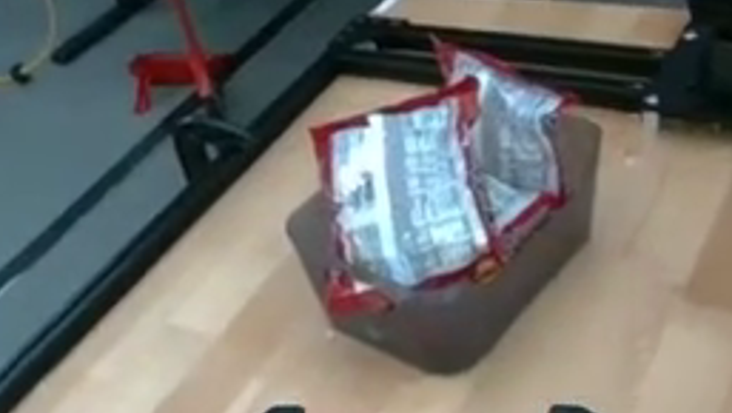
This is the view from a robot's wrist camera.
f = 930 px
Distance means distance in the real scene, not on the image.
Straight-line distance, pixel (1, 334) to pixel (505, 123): 68 in.
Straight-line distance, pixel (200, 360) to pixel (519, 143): 10 in.
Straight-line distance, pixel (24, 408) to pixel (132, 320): 4 in.
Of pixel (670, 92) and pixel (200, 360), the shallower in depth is pixel (200, 360).
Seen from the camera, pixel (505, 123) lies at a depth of 24 in.
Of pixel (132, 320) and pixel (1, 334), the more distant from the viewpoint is pixel (1, 334).
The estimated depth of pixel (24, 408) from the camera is 25 in.
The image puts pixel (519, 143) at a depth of 24 in.
